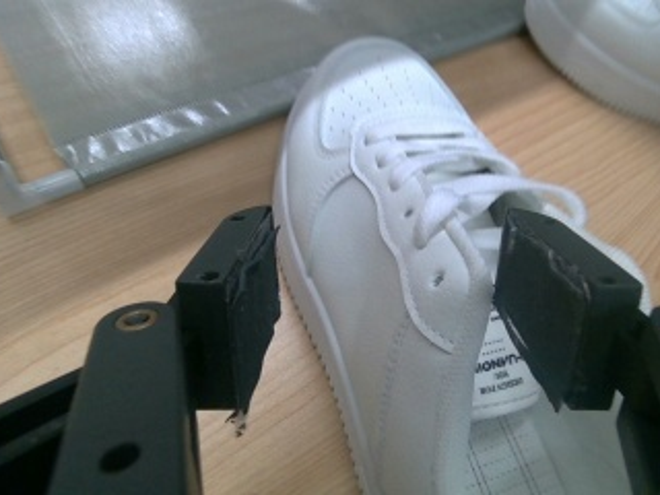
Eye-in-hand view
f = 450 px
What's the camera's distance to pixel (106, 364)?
Its depth is about 7 cm.

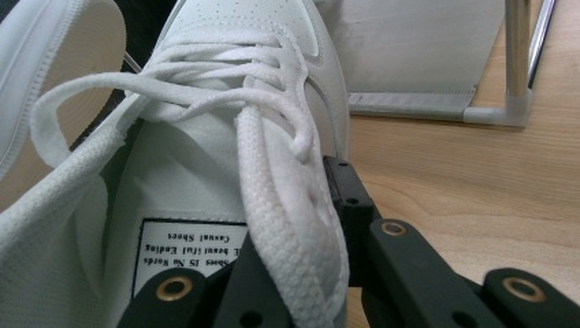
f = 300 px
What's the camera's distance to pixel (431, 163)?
Its depth is about 21 cm.

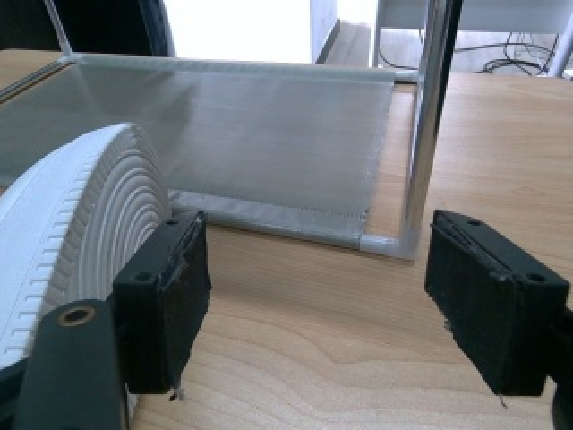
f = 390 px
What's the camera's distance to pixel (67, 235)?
Its depth is about 13 cm.

